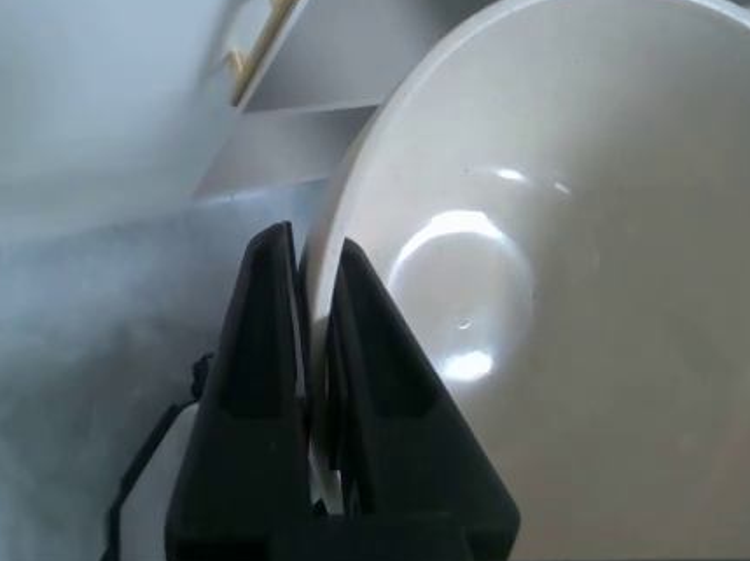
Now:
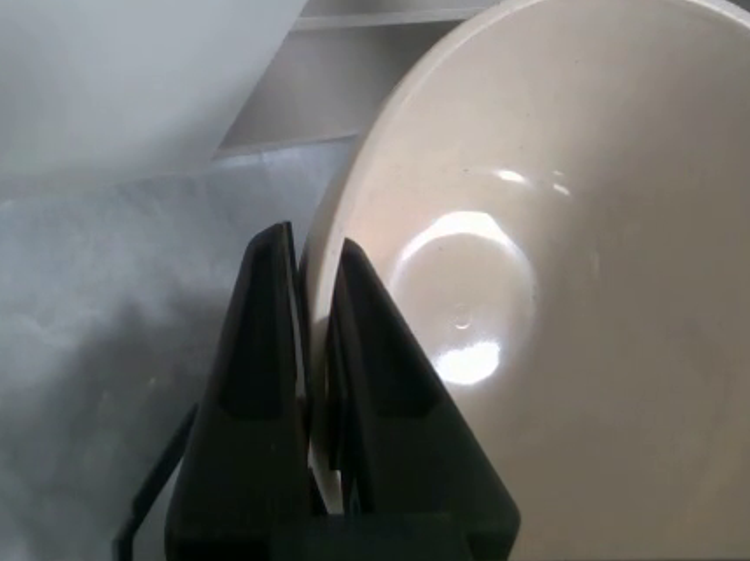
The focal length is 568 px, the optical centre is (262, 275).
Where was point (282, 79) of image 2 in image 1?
[247, 136]
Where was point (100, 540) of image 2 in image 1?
[95, 520]
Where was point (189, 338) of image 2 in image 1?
[171, 351]
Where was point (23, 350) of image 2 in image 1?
[31, 362]
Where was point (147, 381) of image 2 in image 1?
[135, 388]
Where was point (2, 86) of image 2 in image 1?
[24, 178]
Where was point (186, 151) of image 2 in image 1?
[165, 202]
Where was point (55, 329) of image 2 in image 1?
[57, 345]
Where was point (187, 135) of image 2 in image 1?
[165, 193]
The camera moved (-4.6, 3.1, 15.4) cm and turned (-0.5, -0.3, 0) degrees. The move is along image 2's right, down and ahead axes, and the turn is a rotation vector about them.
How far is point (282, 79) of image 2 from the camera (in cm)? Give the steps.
Same point in image 1: (247, 136)
Lens distortion: small
With the camera's turn undone = (247, 136) rotated by (0.5, 0.3, 0) degrees = (250, 131)
Disparity in y = 131 − 79 = 52 px
Pixels from centre = 131 − 275 = -144 px
Depth = (focal length × move down − pixels from centre × move ahead) / disparity = (568 × 3.1 − (-144) × 15.4) / 52 = (1760.8 − (-2217.6)) / 52 = 3978.4 / 52 = 76.5 cm
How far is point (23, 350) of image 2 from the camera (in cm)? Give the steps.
Same point in image 1: (31, 362)
Lens distortion: small
With the camera's turn undone = (31, 362) rotated by (0.5, 0.3, 0) degrees = (35, 357)
Disparity in x = 35 − 23 = 12 px
Pixels from centre = 35 − 262 = -227 px
Depth = (focal length × move right − pixels from centre × move ahead) / disparity = (568 × (-4.6) − (-227) × 15.4) / 12 = (-2612.8 − (-3495.8)) / 12 = 883 / 12 = 73.6 cm
